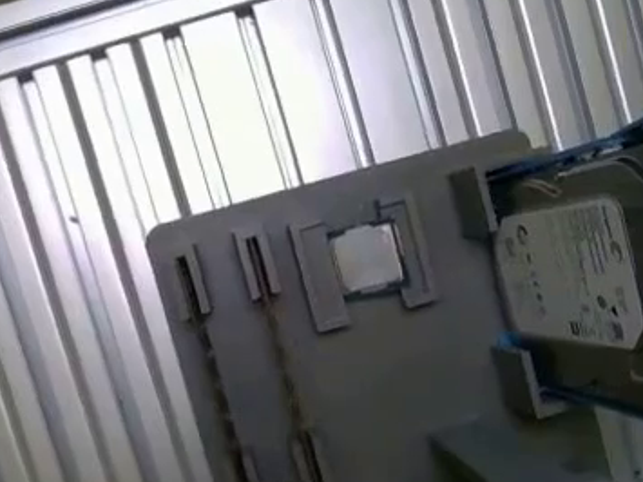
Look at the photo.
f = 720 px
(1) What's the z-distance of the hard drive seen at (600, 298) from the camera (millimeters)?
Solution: About 279mm.
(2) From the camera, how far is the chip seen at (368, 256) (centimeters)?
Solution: That's 36.3cm.
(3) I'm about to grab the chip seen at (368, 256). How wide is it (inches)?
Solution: I'd put it at 1.2in.
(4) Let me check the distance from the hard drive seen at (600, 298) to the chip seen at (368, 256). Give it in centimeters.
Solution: Approximately 11.5cm.
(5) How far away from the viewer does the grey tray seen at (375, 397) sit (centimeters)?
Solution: Looks like 37.5cm.
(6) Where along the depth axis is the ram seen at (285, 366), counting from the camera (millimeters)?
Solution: About 371mm.
